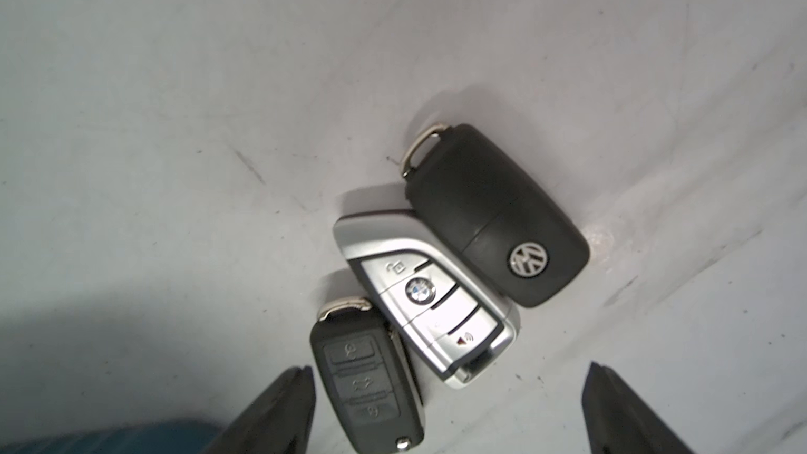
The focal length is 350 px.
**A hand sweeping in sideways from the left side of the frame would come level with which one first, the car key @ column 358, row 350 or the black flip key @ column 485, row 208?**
The car key.

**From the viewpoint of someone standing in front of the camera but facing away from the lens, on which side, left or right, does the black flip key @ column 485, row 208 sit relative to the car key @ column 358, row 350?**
Right.

